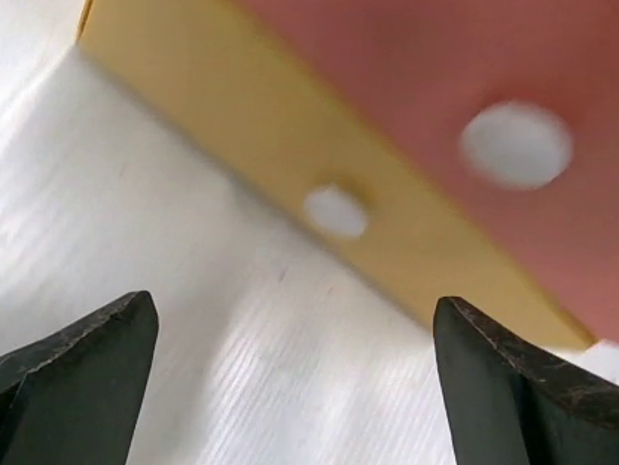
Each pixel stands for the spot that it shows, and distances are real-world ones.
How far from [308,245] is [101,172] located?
7.9 centimetres

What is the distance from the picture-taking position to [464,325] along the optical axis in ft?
0.39

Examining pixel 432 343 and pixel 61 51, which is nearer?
pixel 61 51

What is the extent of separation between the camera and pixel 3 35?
0.581 feet

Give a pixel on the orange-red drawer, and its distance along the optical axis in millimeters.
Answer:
(412, 15), 109 millimeters

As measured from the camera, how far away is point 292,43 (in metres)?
0.13

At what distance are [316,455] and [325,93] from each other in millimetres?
135

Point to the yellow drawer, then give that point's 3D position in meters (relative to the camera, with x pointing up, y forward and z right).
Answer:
(220,88), at (0.040, 0.162, -0.024)

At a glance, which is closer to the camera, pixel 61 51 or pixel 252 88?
pixel 252 88

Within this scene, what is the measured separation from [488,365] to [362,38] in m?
0.07

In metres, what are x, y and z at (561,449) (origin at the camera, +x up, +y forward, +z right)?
(-0.027, 0.072, 0.031)

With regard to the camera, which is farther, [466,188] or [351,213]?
[351,213]

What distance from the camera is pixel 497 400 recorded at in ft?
0.32

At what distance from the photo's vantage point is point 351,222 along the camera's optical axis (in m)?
0.18

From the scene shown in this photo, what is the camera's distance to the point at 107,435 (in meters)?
0.12

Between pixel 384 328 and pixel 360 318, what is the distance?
0.041ft

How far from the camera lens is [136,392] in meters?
0.14

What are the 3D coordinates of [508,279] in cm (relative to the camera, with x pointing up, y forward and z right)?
(-1.4, 17.6, 6.0)

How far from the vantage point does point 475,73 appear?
0.11 meters
